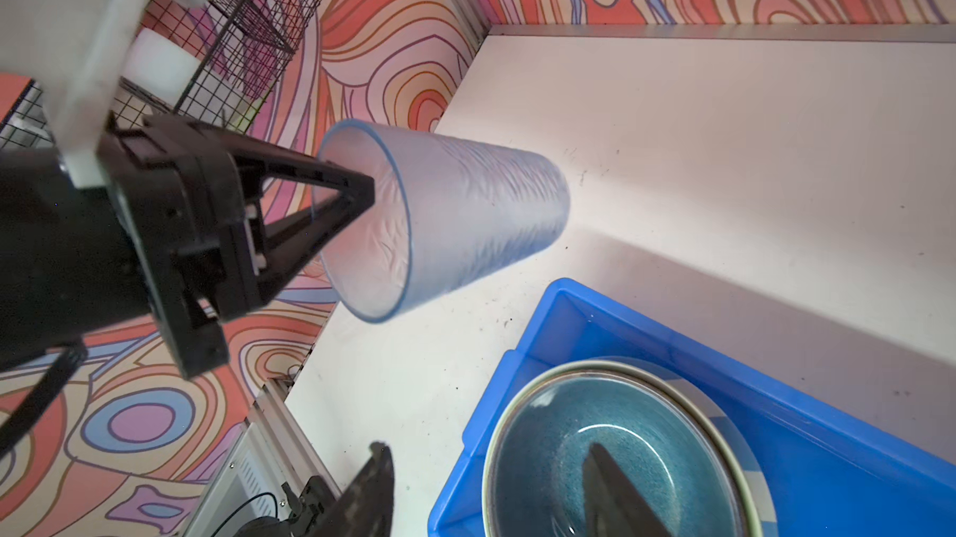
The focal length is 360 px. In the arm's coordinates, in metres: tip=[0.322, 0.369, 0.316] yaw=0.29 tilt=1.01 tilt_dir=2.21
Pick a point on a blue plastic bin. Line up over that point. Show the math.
Blue plastic bin: pixel (881, 512)
Spot straight below the gripper: (639, 450)
Error right in the image: about 0.153 m
Error up in the image: about -0.036 m
Image right, in the arm's axes = (cos(yaw), sin(yaw)) = (cos(0.29), sin(0.29)) = (0.958, 0.286)
Image up, in the arm's axes = (-sin(yaw), cos(yaw)) = (-0.286, 0.958)
Move = error right * image right + error up * image up = 0.153 * (0.958, 0.286) + (-0.036) * (-0.286, 0.958) = (0.157, 0.009) m
Target = tip + move = (0.322, 0.369) + (0.157, 0.009) = (0.479, 0.378) m
Distance to move = sqrt(0.157^2 + 0.009^2) = 0.157 m
Lined up before the move (within 0.02 m)? 0.157 >= 0.02, so no
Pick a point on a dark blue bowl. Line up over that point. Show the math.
Dark blue bowl: pixel (581, 406)
Spot straight below the gripper: (639, 450)
Error right in the image: about -0.019 m
Error up in the image: about 0.028 m
Image right, in the arm's axes = (cos(yaw), sin(yaw)) = (cos(0.29), sin(0.29)) = (0.958, 0.286)
Image up, in the arm's axes = (-sin(yaw), cos(yaw)) = (-0.286, 0.958)
Move = error right * image right + error up * image up = -0.019 * (0.958, 0.286) + 0.028 * (-0.286, 0.958) = (-0.026, 0.021) m
Target = tip + move = (0.322, 0.369) + (-0.026, 0.021) = (0.296, 0.390) m
Distance to move = sqrt((-0.026)^2 + 0.021^2) = 0.033 m
Lined up before the move (within 0.02 m)? 0.033 >= 0.02, so no
